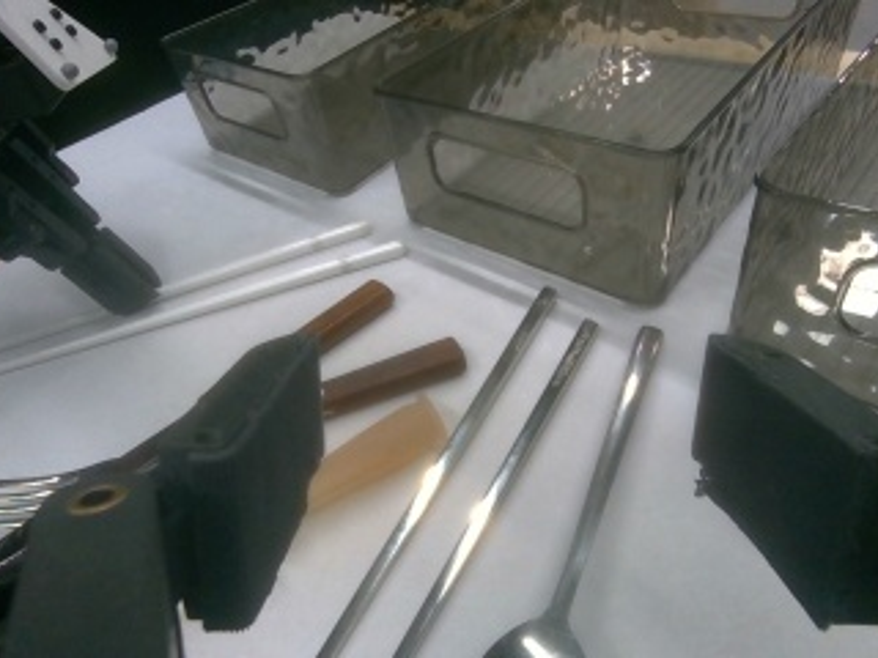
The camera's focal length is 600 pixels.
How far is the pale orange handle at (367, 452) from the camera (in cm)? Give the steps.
Physical size ≈ 2.0 cm
Edge pixels: (357, 434), (384, 482)
Size in pixels = √((384 - 357)² + (482 - 434)²) = 55 px
Distance = focal length · physical size / size in pixels = 600 · 2.0 / 55 = 21.8 cm
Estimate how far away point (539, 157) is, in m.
0.242
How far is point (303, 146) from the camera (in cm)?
35.3
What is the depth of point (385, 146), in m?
0.374
